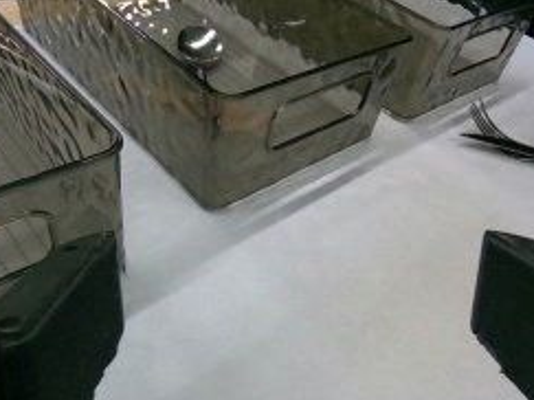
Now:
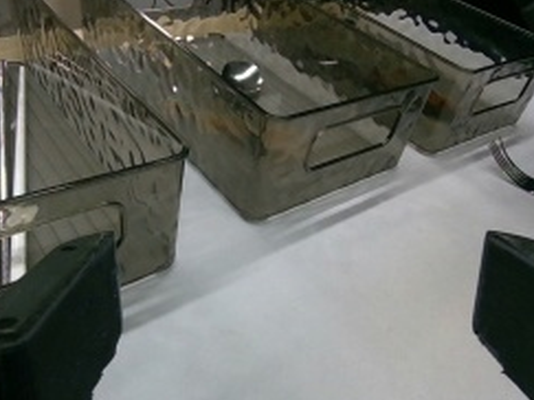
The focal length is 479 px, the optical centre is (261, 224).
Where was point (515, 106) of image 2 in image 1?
[496, 62]
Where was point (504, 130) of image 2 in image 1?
[485, 89]
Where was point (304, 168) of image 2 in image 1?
[265, 148]
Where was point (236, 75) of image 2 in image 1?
[192, 43]
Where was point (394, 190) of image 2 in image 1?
[368, 163]
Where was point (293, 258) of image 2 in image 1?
[258, 249]
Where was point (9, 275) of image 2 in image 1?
out of view
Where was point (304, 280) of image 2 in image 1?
[270, 274]
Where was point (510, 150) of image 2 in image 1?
[492, 111]
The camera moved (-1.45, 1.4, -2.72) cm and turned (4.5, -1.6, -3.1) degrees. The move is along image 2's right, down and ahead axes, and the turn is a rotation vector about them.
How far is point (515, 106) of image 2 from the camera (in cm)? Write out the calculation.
In image 1: (496, 62)
Lens distortion: small
With the camera's turn undone = (496, 62) rotated by (-4.5, 1.6, 3.1) degrees = (515, 114)
Disparity in y = 114 - 106 = 8 px, too small to triangulate
Depth by eye ≈ 43.5 cm
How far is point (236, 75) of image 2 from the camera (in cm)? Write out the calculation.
In image 1: (192, 43)
Lens distortion: small
With the camera's turn undone = (192, 43) rotated by (-4.5, 1.6, 3.1) degrees = (216, 82)
Disparity in x = 216 - 236 = -20 px
Pixels from centre = 216 - 261 = -45 px
Depth = (focal length × move right - pixels from centre × move ahead) / disparity = (479 × (-1.45) - (-45) × (-2.72)) / (-20) = (-694.55 - 122.4) / (-20) = -816.95 / (-20) = 40.8 cm
